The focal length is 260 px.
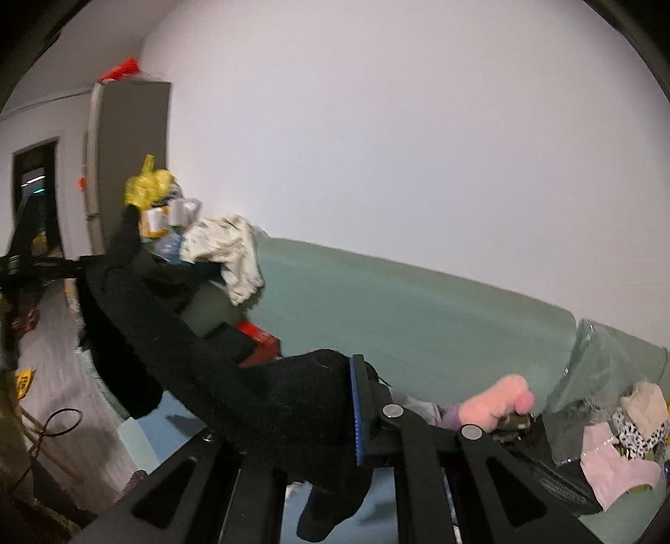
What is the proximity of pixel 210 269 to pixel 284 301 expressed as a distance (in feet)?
1.075

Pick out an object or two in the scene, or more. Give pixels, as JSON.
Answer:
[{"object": "plain white wall", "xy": [398, 147]}, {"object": "pink soft toy", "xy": [494, 402]}]

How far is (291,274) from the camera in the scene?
0.774m

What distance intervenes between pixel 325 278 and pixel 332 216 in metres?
0.184

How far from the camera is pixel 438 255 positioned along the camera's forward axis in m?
0.615

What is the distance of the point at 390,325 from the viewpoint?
0.657 meters

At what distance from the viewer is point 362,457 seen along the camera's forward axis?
0.065m

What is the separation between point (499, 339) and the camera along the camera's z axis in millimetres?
517

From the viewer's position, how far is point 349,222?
0.708 metres

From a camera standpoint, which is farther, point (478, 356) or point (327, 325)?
point (327, 325)

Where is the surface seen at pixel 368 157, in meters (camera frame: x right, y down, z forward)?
(0.083, -0.338, 0.601)

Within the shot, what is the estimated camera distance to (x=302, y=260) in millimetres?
749

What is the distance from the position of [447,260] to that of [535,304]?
258mm

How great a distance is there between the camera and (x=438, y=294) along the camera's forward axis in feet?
1.882

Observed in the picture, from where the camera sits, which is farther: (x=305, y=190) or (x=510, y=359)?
(x=305, y=190)

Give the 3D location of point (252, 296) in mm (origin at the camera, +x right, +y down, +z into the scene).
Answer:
(-300, 25, 899)

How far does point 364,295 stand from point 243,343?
39.3cm

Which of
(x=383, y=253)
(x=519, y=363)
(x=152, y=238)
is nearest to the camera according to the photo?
(x=519, y=363)
